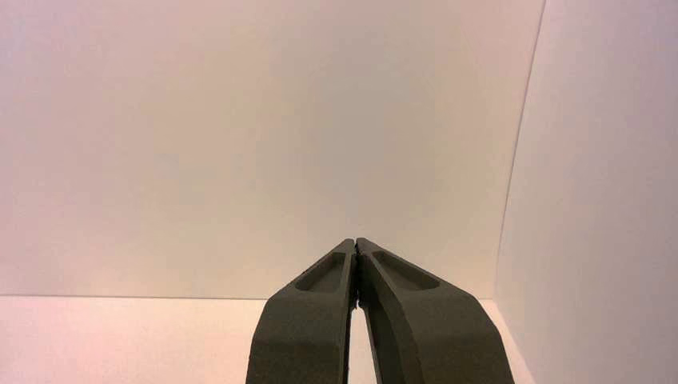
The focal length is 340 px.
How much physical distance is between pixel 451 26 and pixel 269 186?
1.249 feet

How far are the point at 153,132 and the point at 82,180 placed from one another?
17.5 centimetres

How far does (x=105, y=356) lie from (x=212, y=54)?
1.723 ft

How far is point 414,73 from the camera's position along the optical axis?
0.516m

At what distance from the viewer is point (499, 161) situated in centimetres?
56.6

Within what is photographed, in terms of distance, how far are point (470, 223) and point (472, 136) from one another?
160 mm

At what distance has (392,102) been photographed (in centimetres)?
53.2

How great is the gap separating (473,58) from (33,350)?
0.868m

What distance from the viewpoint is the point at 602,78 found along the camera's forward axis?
1.328 feet

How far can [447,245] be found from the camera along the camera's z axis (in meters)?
0.629

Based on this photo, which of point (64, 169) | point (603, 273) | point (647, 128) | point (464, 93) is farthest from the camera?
point (64, 169)

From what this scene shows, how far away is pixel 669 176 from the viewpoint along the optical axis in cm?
33.7

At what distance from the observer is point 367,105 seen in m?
0.534

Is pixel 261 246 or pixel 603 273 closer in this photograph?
pixel 603 273

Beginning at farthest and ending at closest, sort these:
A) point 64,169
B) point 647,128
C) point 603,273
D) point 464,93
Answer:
1. point 64,169
2. point 464,93
3. point 603,273
4. point 647,128

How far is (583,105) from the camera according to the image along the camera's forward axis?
16.99 inches

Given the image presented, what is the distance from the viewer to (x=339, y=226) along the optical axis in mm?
614

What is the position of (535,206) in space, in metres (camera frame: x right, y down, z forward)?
(0.312, 0.022, 0.530)

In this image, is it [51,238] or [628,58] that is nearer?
[628,58]

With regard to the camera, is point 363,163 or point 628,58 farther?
point 363,163

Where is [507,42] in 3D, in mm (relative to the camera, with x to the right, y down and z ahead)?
(255, -225, 504)

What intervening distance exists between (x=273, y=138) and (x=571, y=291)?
49.2cm

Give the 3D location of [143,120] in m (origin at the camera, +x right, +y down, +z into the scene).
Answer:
(-0.319, -0.120, 0.557)
